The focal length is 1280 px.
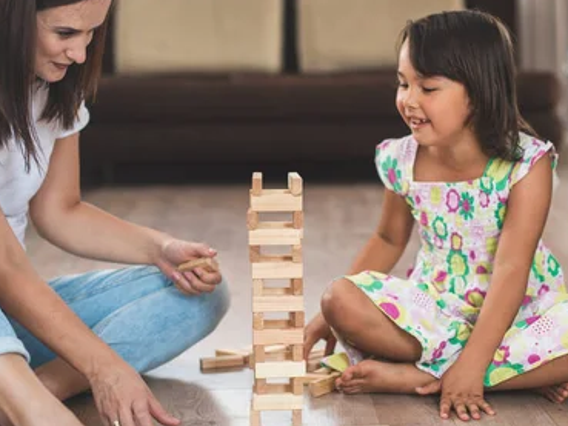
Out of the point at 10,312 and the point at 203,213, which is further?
the point at 203,213

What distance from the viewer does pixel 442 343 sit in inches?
72.7

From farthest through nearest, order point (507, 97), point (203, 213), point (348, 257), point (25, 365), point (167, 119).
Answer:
point (167, 119) → point (203, 213) → point (348, 257) → point (507, 97) → point (25, 365)

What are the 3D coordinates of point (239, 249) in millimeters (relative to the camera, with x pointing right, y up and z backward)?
(-109, -90, -3123)

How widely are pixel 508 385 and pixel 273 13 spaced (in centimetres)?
329

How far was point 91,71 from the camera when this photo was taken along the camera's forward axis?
176 cm

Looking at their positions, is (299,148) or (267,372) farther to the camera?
(299,148)

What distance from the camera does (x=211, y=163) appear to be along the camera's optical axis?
15.7ft

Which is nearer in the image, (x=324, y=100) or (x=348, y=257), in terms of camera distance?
(x=348, y=257)

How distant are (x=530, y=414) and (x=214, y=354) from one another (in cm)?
58

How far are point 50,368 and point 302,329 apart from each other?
0.37m

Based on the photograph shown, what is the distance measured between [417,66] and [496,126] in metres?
0.15

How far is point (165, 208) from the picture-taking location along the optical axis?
155 inches

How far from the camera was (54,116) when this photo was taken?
178 cm

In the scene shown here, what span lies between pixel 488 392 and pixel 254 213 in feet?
1.67

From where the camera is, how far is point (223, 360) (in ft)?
6.59

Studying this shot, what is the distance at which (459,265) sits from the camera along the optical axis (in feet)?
6.39

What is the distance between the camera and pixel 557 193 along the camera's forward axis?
4.07 m

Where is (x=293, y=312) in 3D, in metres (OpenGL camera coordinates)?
(0.01, -0.13, -1.61)

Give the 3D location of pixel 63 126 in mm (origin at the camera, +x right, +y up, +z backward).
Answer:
(-315, 123, -1819)

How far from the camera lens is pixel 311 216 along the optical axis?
3.69 meters

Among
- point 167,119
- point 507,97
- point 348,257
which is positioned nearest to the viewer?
point 507,97

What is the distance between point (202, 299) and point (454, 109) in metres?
0.46
